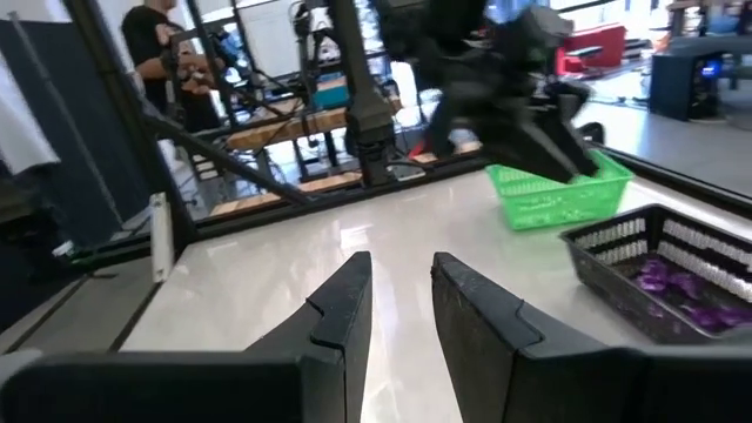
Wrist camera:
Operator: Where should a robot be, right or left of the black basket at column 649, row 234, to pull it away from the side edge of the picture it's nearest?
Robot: left
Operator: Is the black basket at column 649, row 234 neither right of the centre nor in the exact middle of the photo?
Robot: no
